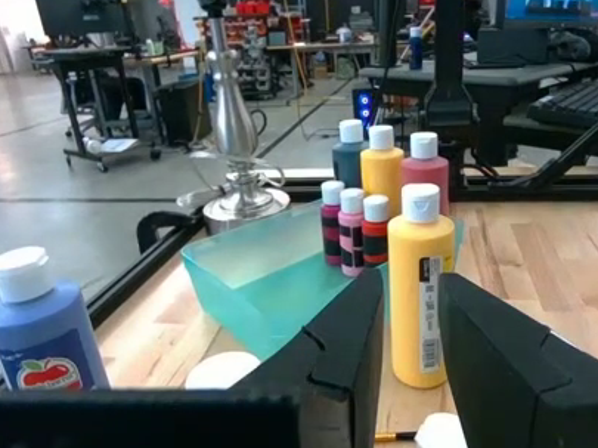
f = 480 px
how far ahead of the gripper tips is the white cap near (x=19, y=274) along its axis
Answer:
5.5 inches
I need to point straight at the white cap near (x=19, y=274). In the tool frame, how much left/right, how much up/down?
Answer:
Left 8.1 inches, then down 2.8 inches
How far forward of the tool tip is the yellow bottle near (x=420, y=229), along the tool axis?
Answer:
8.8 inches
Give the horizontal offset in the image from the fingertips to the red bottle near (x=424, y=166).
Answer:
Right 1.8 inches
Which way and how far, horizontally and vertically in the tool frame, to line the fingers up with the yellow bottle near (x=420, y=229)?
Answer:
Right 1.1 inches, then down 3.1 inches
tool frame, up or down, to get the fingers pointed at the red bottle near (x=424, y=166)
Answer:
Down
